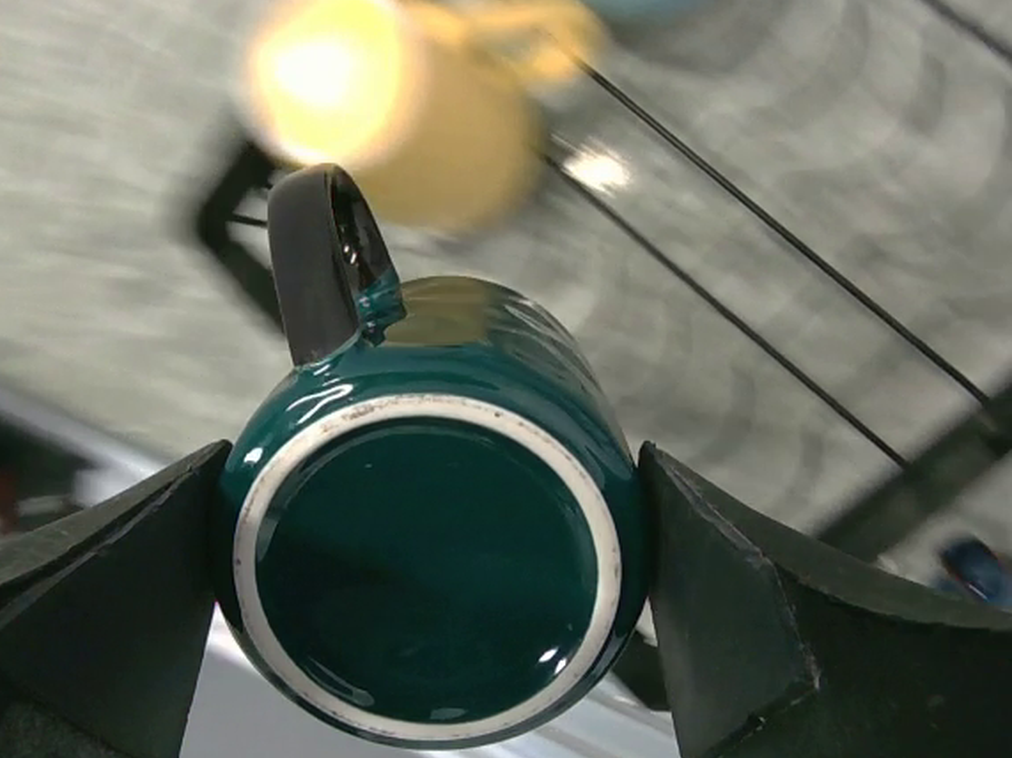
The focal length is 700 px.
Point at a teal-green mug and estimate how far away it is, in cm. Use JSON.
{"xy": [431, 533], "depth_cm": 11.7}
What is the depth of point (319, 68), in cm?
20.3
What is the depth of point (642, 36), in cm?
29.3
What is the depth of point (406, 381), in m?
0.113
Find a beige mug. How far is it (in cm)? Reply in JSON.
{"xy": [403, 89], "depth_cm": 20.2}
